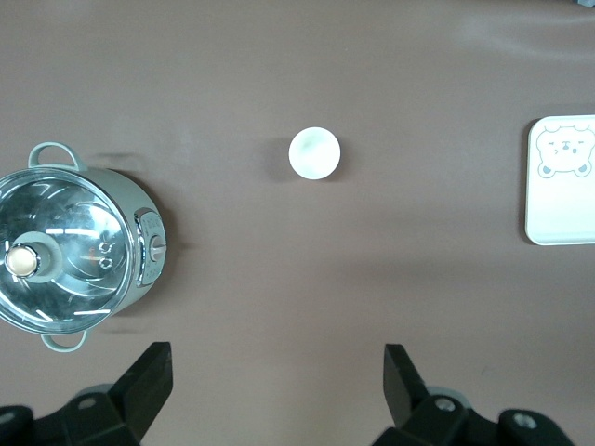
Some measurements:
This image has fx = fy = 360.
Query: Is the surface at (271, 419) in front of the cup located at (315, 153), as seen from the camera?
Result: no
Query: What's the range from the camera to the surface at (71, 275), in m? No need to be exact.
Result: Approximately 0.57m.
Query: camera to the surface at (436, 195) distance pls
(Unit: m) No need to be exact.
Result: That's 0.63m.
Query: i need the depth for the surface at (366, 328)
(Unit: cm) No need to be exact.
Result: Close to 66cm.
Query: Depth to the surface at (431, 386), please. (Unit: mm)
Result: Depth: 669mm.
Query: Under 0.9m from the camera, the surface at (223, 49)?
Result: yes
